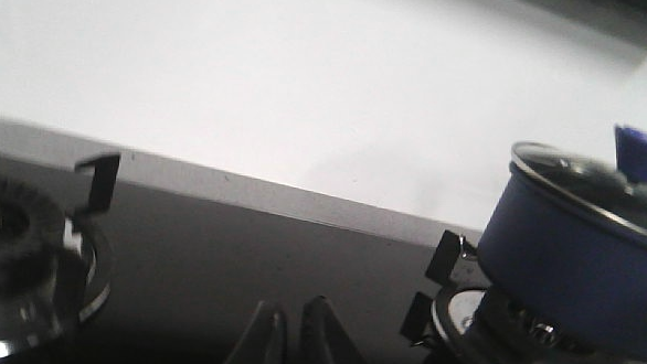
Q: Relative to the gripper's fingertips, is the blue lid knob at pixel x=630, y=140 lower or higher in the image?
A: higher
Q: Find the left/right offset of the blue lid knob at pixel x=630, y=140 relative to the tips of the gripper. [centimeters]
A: right: 23.2cm
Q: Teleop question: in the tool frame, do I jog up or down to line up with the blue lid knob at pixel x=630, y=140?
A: down
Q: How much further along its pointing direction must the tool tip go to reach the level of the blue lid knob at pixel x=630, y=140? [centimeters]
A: approximately 26.1cm
